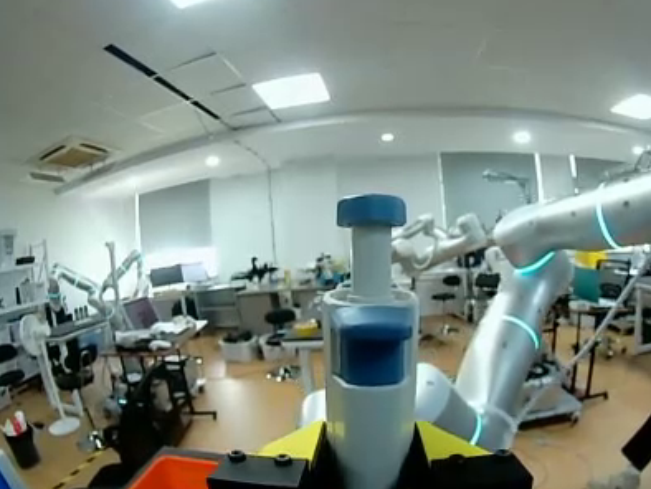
How far apart are the point at (509, 78) and the point at (256, 306) in real space, point to point?
Answer: approximately 3.66 metres
Given 2 metres, is the point at (68, 311) nearer the camera than that?
Answer: no
Relative to the point at (593, 432), how far back does the point at (141, 223) sit?
Answer: approximately 4.48 metres
How far off is the point at (620, 106) from whoever took this picture?
Answer: approximately 2.56 metres
Not the pixel distance, the real one: how far is the point at (620, 106) from the point at (593, 432)?
Answer: approximately 3.30 metres
How far does the point at (256, 306) lie from the point of view of this shot?
Answer: approximately 4.10 metres
Figure out whether the point at (91, 261) or the point at (509, 78) is nearer the camera.
Answer: the point at (509, 78)
